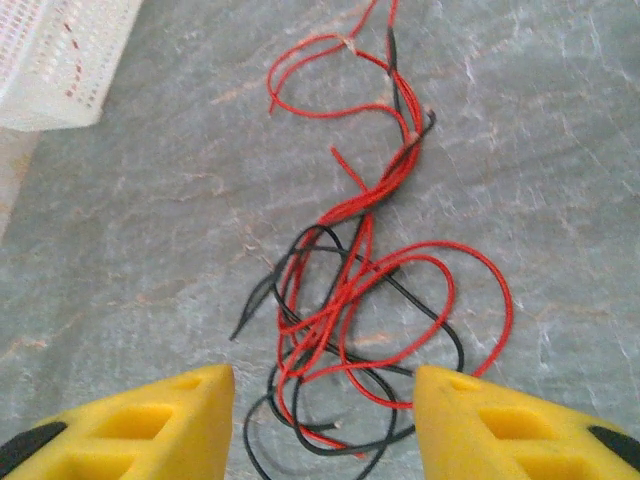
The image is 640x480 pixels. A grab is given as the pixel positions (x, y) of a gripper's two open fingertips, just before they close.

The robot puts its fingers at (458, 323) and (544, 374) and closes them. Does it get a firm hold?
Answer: Yes

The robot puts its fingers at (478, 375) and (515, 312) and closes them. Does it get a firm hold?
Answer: No

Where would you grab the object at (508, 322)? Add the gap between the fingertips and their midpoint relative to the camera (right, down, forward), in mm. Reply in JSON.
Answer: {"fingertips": [[476, 333], [525, 359]], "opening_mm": 26, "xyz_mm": [91, 57, 202]}

